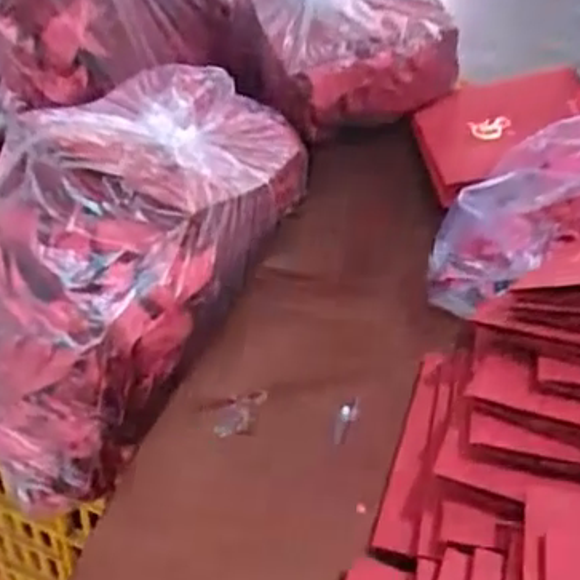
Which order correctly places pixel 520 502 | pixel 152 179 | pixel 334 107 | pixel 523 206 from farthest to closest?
pixel 334 107 > pixel 523 206 > pixel 152 179 > pixel 520 502

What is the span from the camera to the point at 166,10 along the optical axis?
0.74 meters

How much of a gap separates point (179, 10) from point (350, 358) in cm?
36.1

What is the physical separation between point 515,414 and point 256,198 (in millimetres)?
243

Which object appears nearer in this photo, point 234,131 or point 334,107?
point 234,131

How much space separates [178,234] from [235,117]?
0.13 metres

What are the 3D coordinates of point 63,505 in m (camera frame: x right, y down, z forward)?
(-0.158, 0.150, 0.619)

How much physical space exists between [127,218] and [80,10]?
0.808ft

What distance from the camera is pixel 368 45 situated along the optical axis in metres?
0.68

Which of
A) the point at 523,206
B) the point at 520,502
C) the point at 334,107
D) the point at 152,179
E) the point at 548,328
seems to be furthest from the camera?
the point at 334,107

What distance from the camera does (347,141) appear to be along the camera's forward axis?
73.2 centimetres

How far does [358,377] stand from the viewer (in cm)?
53.3

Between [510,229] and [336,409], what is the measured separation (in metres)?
0.17

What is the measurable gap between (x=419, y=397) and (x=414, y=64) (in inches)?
11.14

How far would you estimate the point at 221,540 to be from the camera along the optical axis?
1.506 feet

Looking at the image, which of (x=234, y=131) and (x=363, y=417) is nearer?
(x=363, y=417)

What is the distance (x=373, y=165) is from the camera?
0.72m

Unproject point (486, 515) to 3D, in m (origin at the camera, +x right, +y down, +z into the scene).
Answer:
(0.094, 0.107, 0.427)

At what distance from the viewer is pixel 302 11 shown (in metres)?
0.68

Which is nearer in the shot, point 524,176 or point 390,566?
point 390,566

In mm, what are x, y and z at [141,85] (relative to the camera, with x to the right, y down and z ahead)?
(-107, -147, 651)

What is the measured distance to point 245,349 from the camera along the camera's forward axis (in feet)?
1.79

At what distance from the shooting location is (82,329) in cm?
55.2
